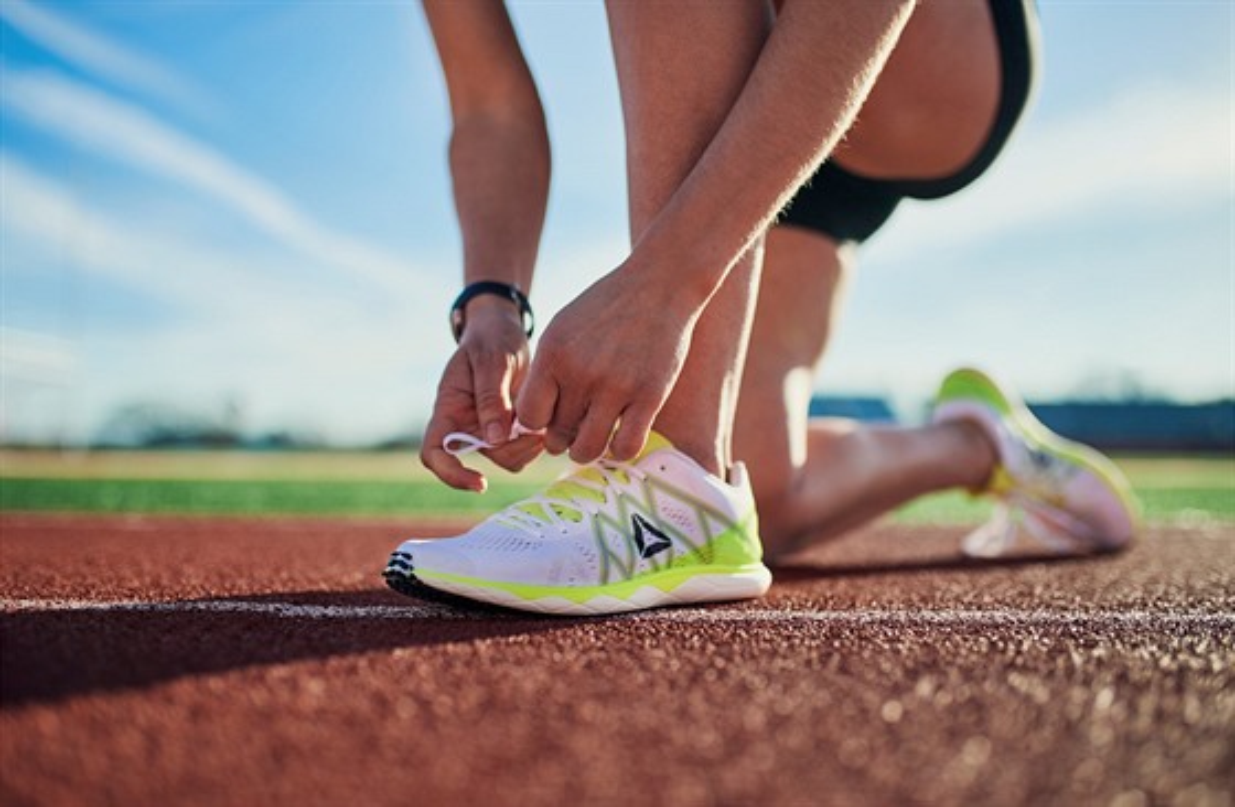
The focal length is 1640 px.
What length does the running shoe located at 603,543 have in centimetres? -> Physically, the running shoe located at 603,543 is about 25.5 centimeters in length.
Measure the shoe sole located at 570,596 for me, longest side. Measure in centimetres. -> A ruler laid along the shoe sole located at 570,596 would read about 24.9 centimeters.
How wide is the running shoe located at 603,543 where the fingers would close on it in centimetres? -> The span of the running shoe located at 603,543 from edge to edge is 10.0 centimeters.
